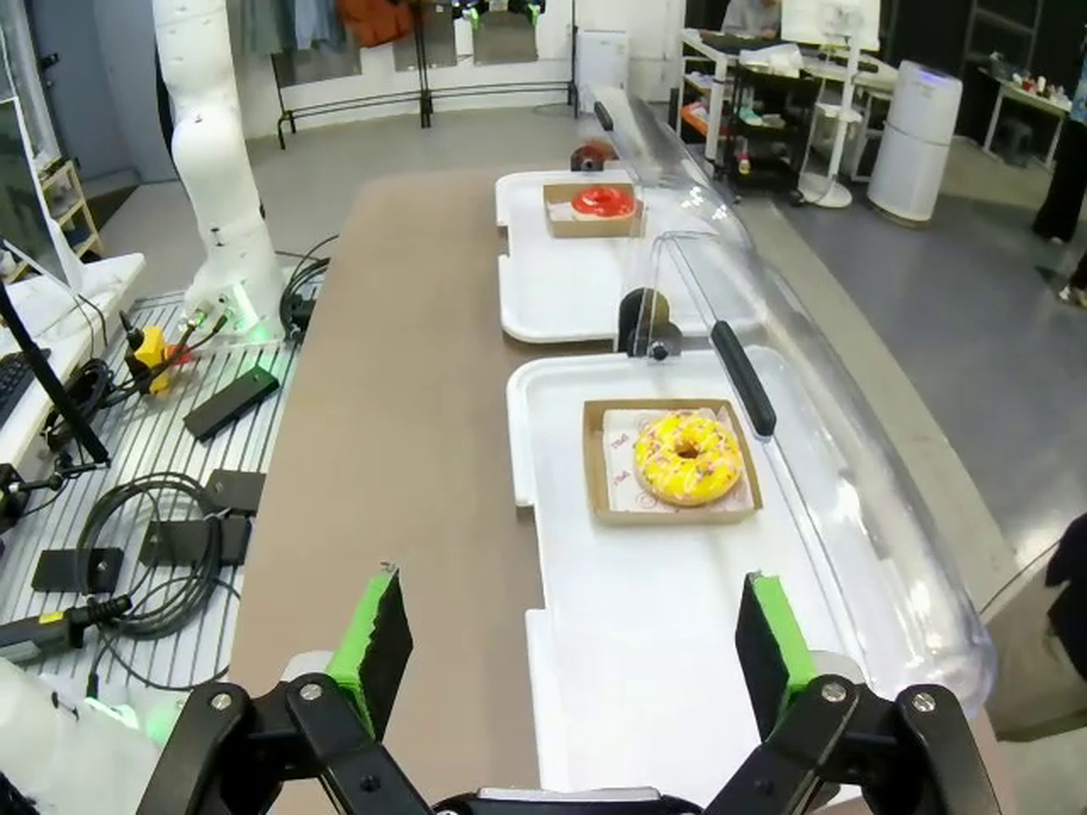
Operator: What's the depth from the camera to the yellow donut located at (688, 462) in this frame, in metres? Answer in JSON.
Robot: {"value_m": 0.521}
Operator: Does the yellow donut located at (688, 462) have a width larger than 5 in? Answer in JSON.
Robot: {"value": false}
